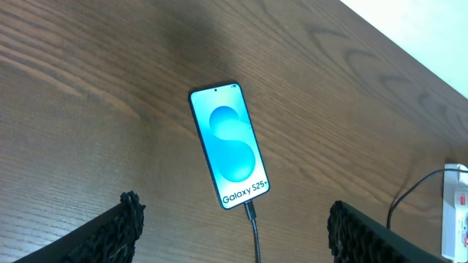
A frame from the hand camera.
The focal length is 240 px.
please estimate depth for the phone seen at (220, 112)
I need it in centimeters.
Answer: 31.0 centimeters, roughly.
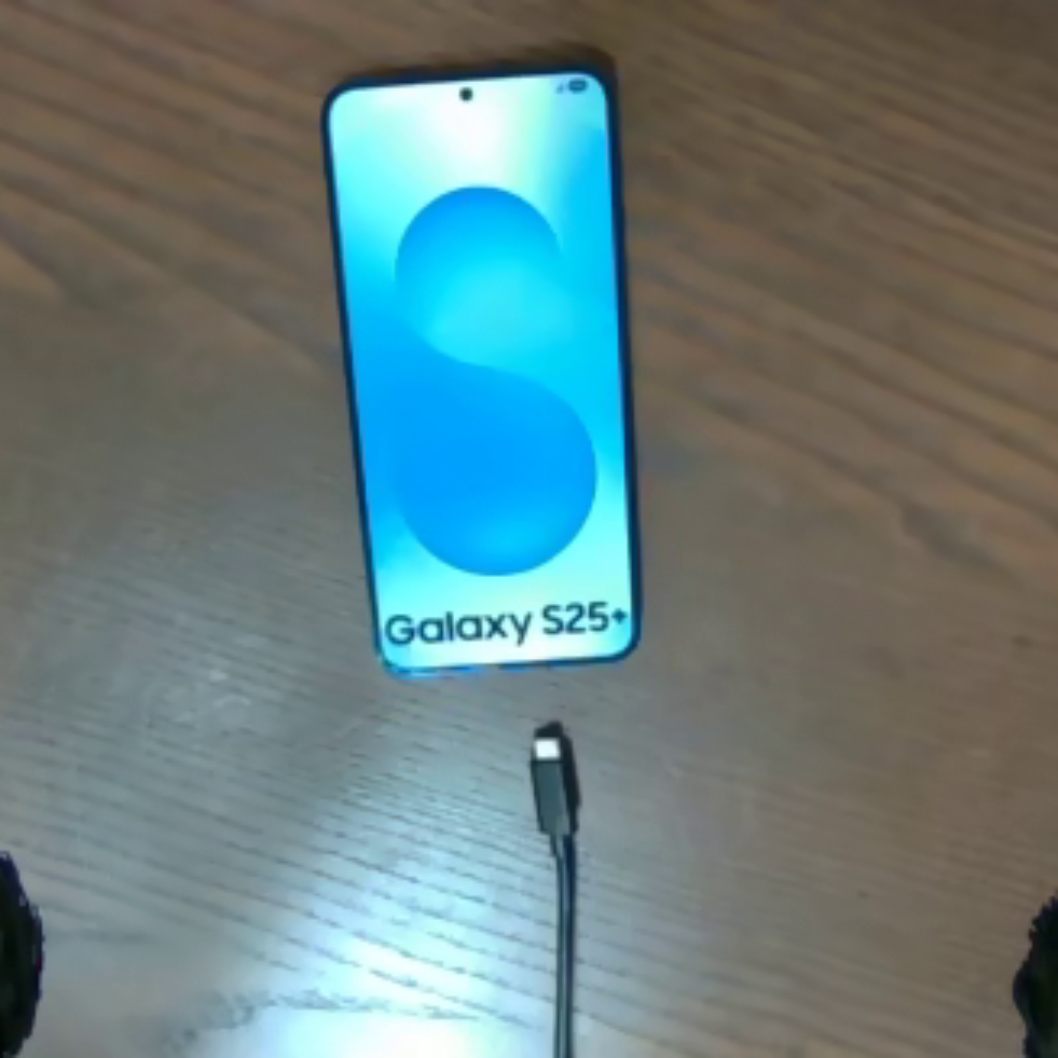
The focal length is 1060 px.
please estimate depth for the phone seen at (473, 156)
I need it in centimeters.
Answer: 26.6 centimeters, roughly.
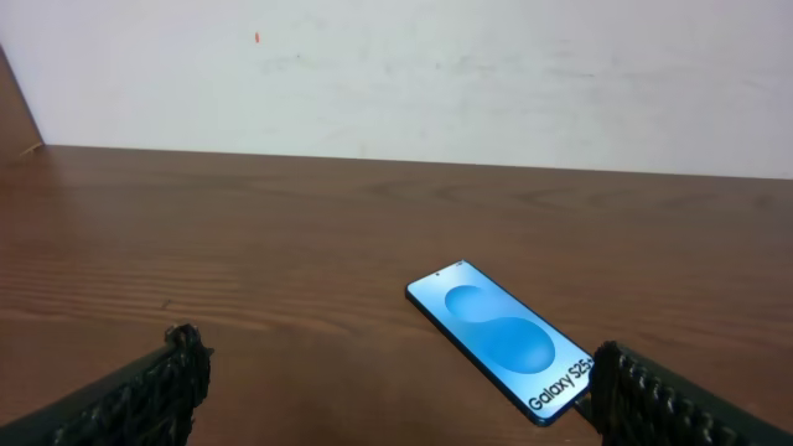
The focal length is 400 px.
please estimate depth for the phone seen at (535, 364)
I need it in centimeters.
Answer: 29.0 centimeters, roughly.
